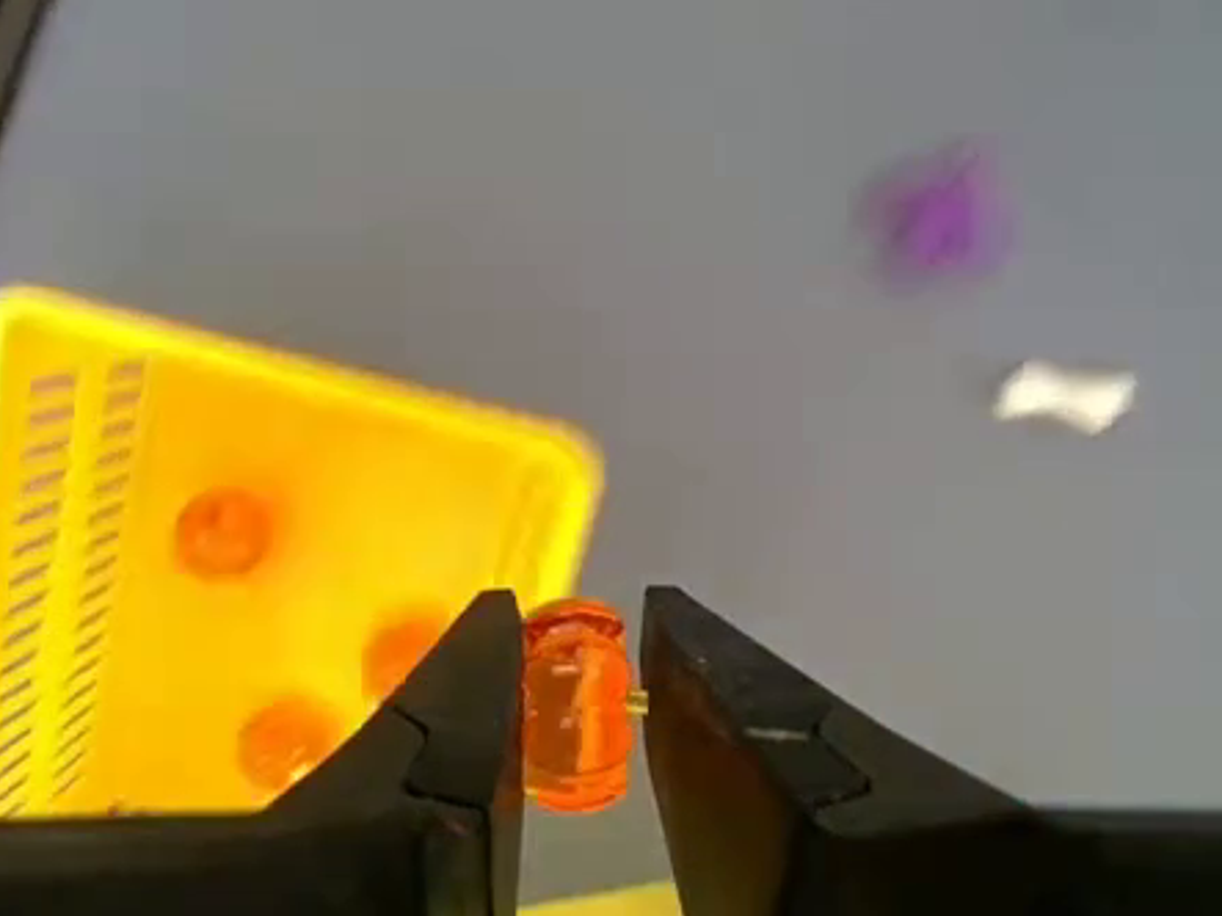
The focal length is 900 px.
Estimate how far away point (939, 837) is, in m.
0.05
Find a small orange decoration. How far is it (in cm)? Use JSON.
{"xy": [572, 707], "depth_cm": 8.9}
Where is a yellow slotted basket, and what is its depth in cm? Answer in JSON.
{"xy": [136, 594], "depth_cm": 23.3}
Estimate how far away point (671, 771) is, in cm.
9.0
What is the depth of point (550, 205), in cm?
20.4
